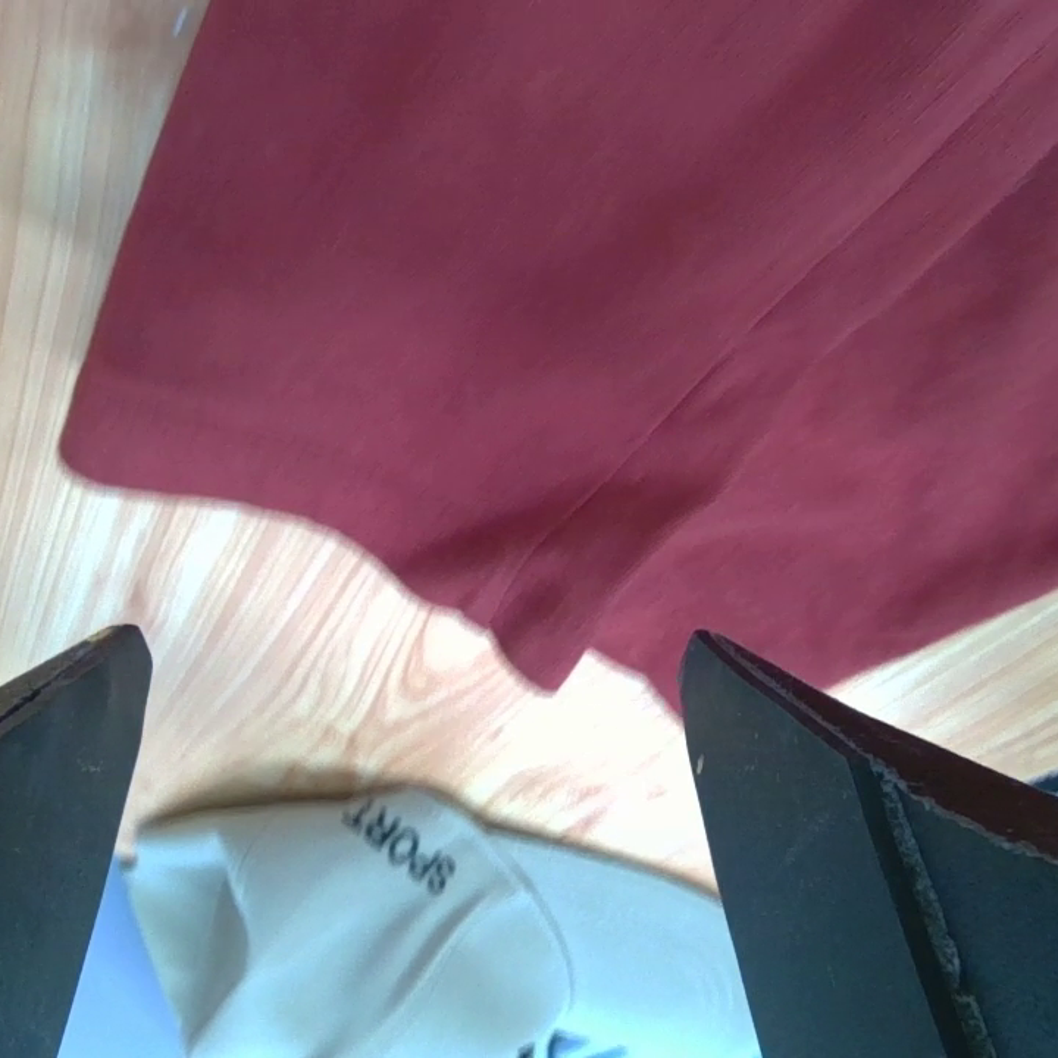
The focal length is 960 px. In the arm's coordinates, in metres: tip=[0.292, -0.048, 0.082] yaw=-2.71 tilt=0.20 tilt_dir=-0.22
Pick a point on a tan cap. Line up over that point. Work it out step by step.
Tan cap: at (394, 927)
Going straight down, the gripper lands at: (467, 424)
Offset right in the image ~ -0.014 m
Offset up in the image ~ -0.187 m
Image right, in the arm's axes = (cos(yaw), sin(yaw)) = (cos(-2.71), sin(-2.71)) = (-0.908, -0.418)
Image up, in the arm's axes = (-sin(yaw), cos(yaw)) = (0.418, -0.908)
Move = offset right * image right + offset up * image up = -0.014 * (-0.908, -0.418) + (-0.187) * (0.418, -0.908) = (-0.065, 0.176) m
Goal = tip + move = (0.292, -0.048) + (-0.065, 0.176) = (0.227, 0.128) m
Distance to move = sqrt((-0.065)**2 + 0.176**2) = 0.188 m
Lined up before the move (within 0.02 m)? 0.188 >= 0.02, so no
